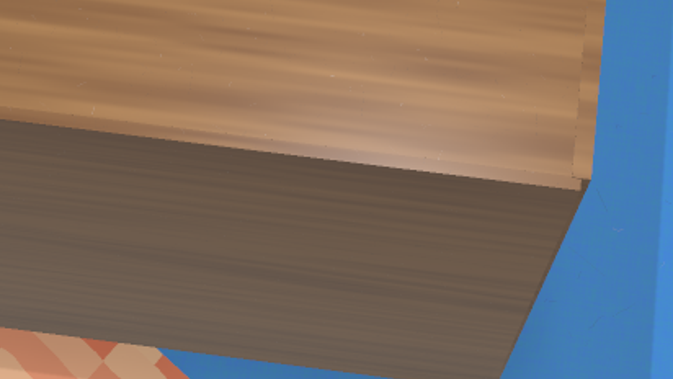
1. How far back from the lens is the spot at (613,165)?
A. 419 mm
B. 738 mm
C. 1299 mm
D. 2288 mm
B
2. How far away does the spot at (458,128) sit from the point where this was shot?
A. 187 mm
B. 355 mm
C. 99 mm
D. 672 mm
B
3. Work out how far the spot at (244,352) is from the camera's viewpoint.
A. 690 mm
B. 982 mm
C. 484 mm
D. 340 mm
A
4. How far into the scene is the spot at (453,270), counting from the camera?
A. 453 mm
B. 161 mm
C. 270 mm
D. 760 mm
A
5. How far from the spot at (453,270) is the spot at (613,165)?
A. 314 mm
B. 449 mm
A
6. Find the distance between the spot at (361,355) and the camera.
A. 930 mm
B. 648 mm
B
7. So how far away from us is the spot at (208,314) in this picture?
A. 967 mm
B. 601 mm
B
